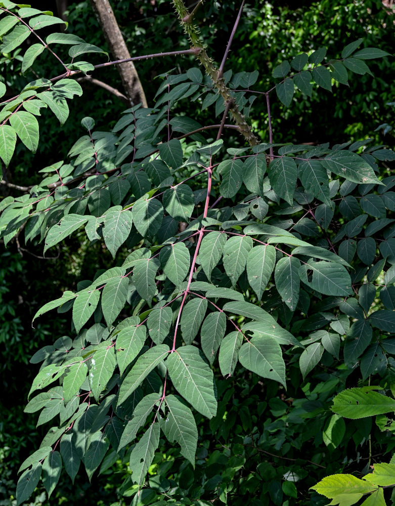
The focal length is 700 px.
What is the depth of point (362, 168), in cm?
99.2
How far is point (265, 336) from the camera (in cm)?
89.4
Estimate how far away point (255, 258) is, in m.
0.946
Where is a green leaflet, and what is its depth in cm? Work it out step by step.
Position in the image: (193, 379)
Edge pixels: (178, 348), (212, 416)
Size in the image = sqrt((212 - 178)^2 + (416 - 348)^2) = 76 px
Real size: about 9.5 cm
Distance from the camera = focal length * real size / size in the image = 700 * 9.5 / 76 = 87.5 cm
